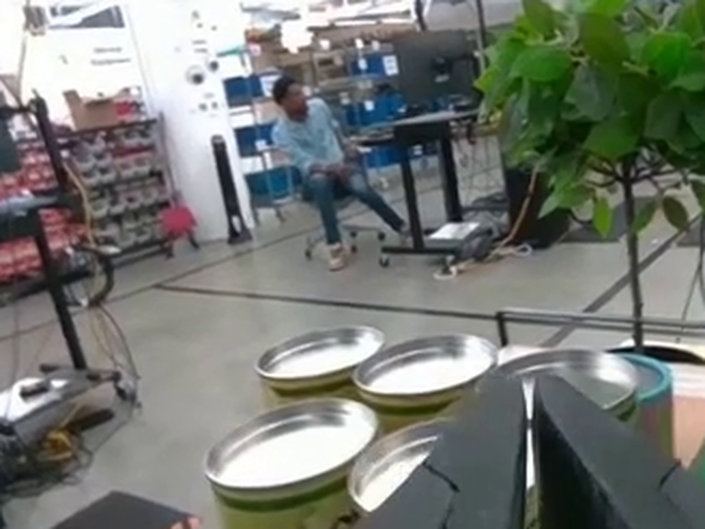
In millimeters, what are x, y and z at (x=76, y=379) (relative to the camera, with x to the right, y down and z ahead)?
(-1208, 517, 3316)

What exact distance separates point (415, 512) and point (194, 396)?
3.239 metres

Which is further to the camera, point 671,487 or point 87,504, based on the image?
point 87,504

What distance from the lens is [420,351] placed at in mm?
338

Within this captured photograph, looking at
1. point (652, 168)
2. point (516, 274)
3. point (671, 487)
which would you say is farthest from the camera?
point (516, 274)

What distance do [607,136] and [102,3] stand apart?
18.592 ft

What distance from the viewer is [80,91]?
548.0cm

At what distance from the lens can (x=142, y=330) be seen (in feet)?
14.112

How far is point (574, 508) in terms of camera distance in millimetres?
74

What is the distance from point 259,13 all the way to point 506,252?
9.165ft

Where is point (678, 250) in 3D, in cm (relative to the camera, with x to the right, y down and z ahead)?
(179.0, -7.9, 360.6)

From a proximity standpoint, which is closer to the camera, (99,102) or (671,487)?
(671,487)

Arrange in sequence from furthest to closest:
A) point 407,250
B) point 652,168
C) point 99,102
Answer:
1. point 99,102
2. point 407,250
3. point 652,168

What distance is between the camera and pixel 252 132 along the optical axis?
578.9 centimetres

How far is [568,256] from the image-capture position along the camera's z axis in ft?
13.087

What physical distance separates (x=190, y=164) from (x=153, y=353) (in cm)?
228.6

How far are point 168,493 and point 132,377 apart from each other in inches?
44.67

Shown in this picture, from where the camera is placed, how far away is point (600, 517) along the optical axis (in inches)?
2.56

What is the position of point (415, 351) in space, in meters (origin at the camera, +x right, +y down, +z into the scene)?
(0.032, 0.043, 0.338)

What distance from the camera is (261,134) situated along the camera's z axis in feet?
19.022

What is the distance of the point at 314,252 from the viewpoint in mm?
5288

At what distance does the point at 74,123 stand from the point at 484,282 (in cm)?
337.1

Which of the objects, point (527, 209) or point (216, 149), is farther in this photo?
point (216, 149)
